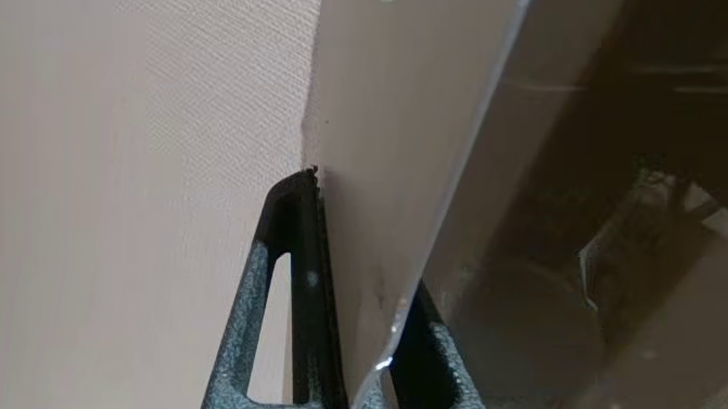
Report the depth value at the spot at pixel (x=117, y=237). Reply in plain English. I'd estimate 25.5cm.
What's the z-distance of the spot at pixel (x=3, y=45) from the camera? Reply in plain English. It's 25.0cm away.
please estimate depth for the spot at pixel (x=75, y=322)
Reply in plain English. Around 30.7cm.
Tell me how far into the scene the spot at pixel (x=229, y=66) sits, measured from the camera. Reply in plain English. Approximately 18.5cm.
